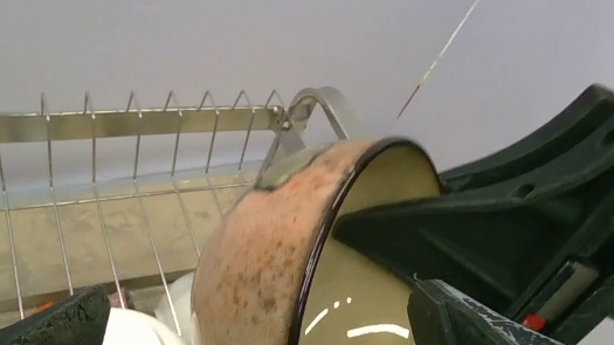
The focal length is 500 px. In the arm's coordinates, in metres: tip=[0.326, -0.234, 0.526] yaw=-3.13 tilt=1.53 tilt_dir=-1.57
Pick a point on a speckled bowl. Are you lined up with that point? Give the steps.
Speckled bowl: at (277, 301)
Spot straight below the gripper: (267, 290)
Error right in the image ≈ -0.002 m
Error up in the image ≈ -0.013 m
Image right, in the arm's axes = (cos(yaw), sin(yaw)) = (cos(-3.13), sin(-3.13)) = (-1.000, -0.012)
Image up, in the arm's axes = (-sin(yaw), cos(yaw)) = (0.012, -1.000)
Move = error right × image right + error up × image up = -0.002 × (-1.000, -0.012) + (-0.013) × (0.012, -1.000) = (0.002, 0.013) m
New position = tip + move = (0.326, -0.234) + (0.002, 0.013) = (0.328, -0.221) m
Distance to move = √(0.002² + 0.013²) = 0.013 m
Lined up (within 0.02 m)? 0.013 < 0.02, so yes
